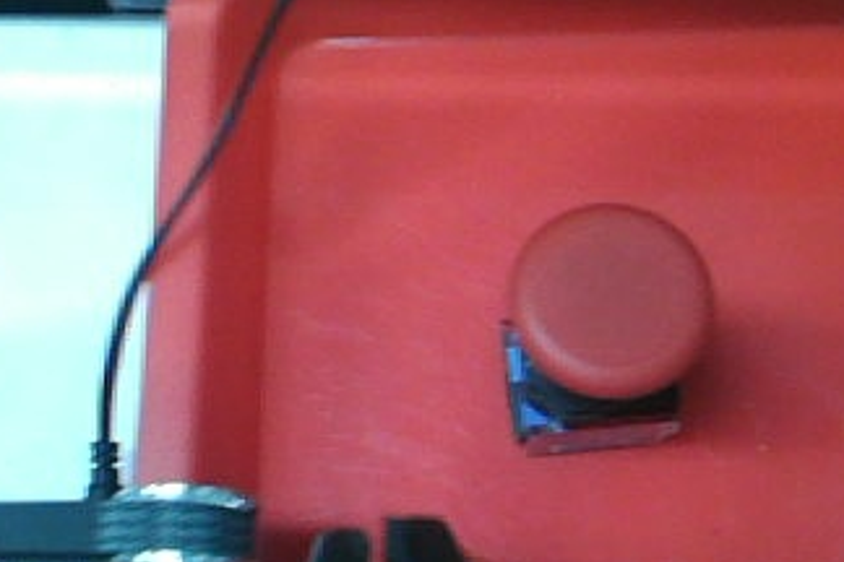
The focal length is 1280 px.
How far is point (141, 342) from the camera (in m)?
0.314
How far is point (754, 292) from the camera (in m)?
0.310
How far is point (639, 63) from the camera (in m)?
0.331
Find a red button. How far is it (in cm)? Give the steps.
Pixel: (608, 295)
Edge pixels: (511, 301), (709, 301)
Size in pixels = 709 − 511 = 198 px
Physical size ≈ 3.6 cm
Distance = focal length × physical size ÷ size in pixels = 1280 × 3.6 ÷ 198 = 23.3 cm
